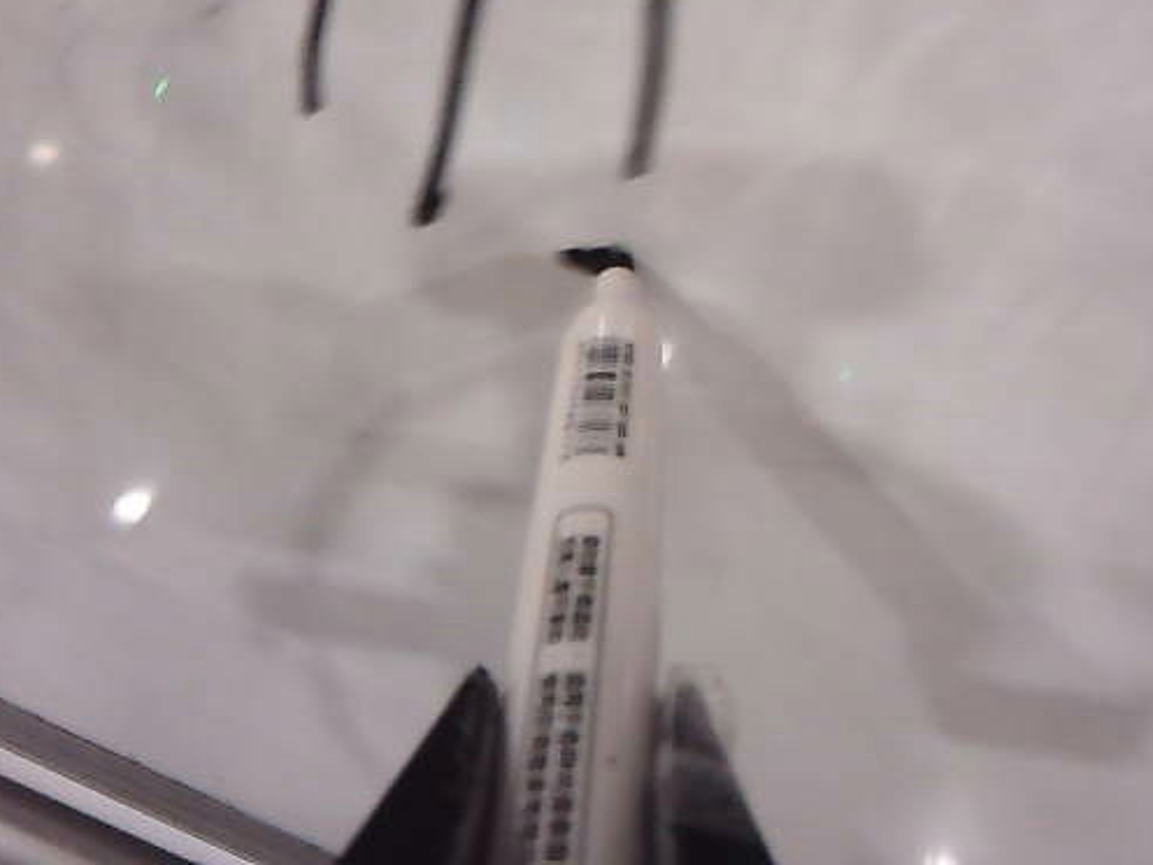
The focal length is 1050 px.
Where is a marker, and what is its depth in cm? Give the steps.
Position in the image: (589, 540)
Endpoints: (523, 556), (656, 561)
Apparent span = √((656 - 523)² + (561 - 556)²) = 133 px
True span ≈ 1.4 cm
Distance from the camera = focal length × true span / apparent span = 1050 × 1.4 / 133 = 11.1 cm
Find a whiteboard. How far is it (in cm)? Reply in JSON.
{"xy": [1023, 215], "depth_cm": 15.8}
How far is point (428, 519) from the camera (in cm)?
21.8
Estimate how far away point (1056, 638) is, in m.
0.197
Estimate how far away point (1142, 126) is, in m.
0.148
